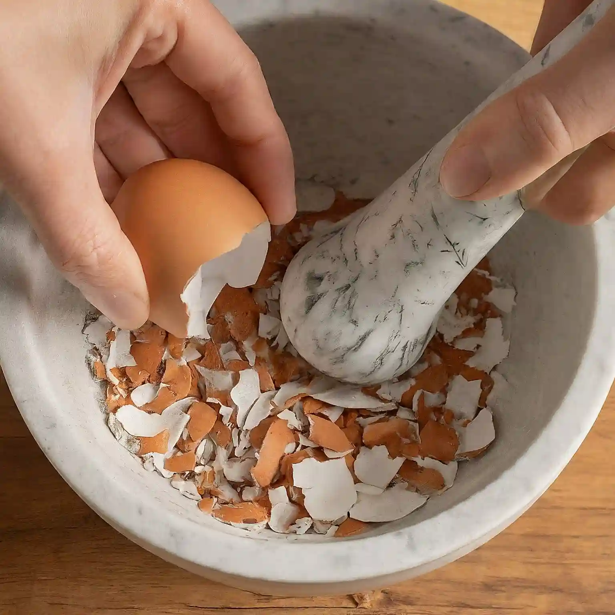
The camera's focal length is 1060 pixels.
The crushed eggshell piece @ 386,505 has a depth from the camera of 28.9 cm.
The nearer to the camera, of the brown eggshell fragment @ 182,227 and the surface at 540,254, is the brown eggshell fragment @ 182,227.
From the camera's viewpoint, the farther of the surface at 273,472 and the surface at 490,489 is the surface at 273,472.
Looking through the camera, the surface at 57,178 is about 23.2 cm away.
As the crow flies, the brown eggshell fragment @ 182,227 to the surface at 490,489 is 9.8 cm.
The surface at 273,472 and the crushed eggshell piece @ 386,505 sit about 3.3 cm from each other.
The actual distance between the surface at 540,254 and the surface at 57,178 is close to 14.0 cm.
